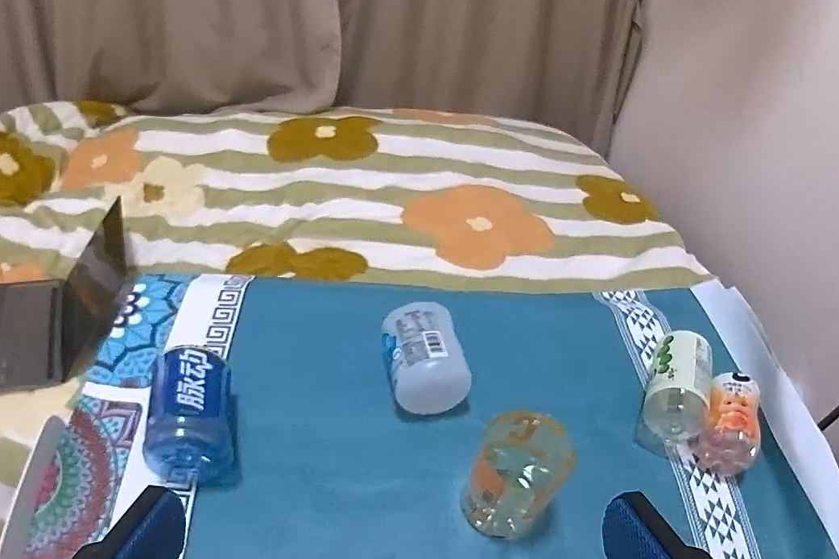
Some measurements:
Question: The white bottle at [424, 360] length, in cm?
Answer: 9.1 cm.

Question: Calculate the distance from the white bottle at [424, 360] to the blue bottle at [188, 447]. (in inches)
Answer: 7.1 in.

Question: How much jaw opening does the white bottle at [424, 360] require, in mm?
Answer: 59 mm.

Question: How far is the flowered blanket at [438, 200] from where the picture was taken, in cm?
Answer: 98.2 cm.

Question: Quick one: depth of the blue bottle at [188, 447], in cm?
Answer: 31.0 cm.

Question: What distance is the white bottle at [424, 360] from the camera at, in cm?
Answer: 36.9 cm.

